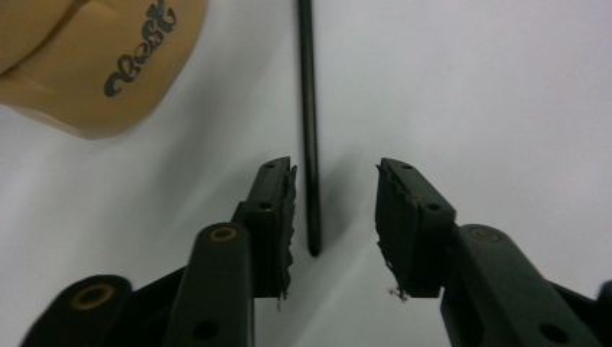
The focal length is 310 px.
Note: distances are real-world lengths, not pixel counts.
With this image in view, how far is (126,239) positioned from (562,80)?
18.3cm

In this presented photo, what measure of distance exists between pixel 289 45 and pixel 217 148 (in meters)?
0.049

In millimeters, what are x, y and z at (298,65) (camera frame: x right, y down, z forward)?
(-3, -42, 121)

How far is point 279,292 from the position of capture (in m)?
0.078

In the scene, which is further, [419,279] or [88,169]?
[88,169]

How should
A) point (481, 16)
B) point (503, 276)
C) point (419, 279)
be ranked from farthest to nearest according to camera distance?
1. point (481, 16)
2. point (419, 279)
3. point (503, 276)

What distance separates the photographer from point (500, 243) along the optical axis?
0.217ft

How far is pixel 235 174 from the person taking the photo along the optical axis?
12.5 centimetres

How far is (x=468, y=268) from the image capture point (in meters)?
0.063

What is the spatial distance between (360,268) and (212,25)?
0.112 meters

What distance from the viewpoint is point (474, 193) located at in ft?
0.401

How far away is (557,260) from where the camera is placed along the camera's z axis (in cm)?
12.3

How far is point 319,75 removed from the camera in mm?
121

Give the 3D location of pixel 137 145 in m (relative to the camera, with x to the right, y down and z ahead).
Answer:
(-0.067, -0.011, 0.126)

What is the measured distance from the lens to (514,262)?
0.199 ft

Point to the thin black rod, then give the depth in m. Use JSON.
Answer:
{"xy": [311, 122], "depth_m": 0.122}

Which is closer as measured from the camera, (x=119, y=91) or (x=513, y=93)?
(x=119, y=91)

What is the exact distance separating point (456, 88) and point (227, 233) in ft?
0.332
